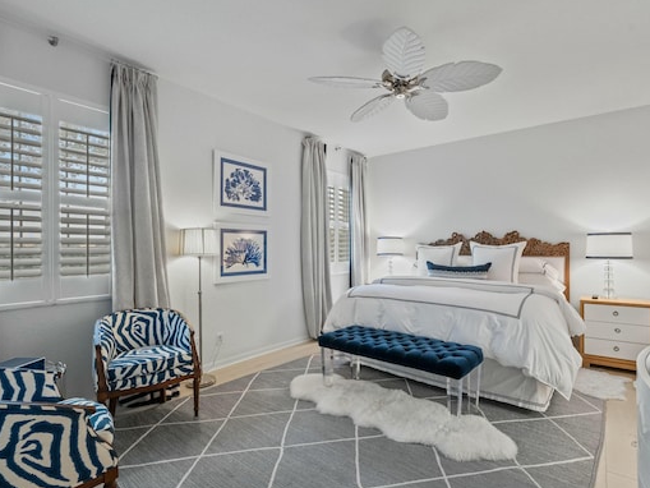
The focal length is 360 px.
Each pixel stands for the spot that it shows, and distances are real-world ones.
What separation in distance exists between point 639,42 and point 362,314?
10.0ft

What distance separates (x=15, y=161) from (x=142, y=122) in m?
0.90

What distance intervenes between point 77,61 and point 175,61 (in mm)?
694

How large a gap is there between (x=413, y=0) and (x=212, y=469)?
2982 millimetres

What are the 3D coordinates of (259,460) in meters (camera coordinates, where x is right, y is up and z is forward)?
(-0.37, -1.26, 2.10)

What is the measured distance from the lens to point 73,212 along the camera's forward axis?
277 centimetres

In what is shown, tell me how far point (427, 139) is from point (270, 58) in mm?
2855

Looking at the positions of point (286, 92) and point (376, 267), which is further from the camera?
point (376, 267)

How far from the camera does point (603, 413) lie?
2.56 m

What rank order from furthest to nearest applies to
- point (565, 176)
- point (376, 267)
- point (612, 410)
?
point (376, 267)
point (565, 176)
point (612, 410)

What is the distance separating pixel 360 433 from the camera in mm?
2347

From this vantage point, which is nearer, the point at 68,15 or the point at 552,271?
the point at 68,15

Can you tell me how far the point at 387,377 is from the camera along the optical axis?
3302mm

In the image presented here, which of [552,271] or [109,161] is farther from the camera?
[552,271]

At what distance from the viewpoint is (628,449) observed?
208cm

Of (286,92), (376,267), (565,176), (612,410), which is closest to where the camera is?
(612,410)

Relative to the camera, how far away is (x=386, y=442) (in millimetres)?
2235

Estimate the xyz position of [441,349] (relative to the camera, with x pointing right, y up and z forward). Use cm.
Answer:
(87, -78, 259)

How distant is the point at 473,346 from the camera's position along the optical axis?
2.62 metres

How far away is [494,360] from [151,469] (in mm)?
2441

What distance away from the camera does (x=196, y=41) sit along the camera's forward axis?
8.81ft

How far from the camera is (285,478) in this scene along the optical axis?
1.94 m

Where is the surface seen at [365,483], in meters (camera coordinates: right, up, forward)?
(0.22, -1.26, 1.87)
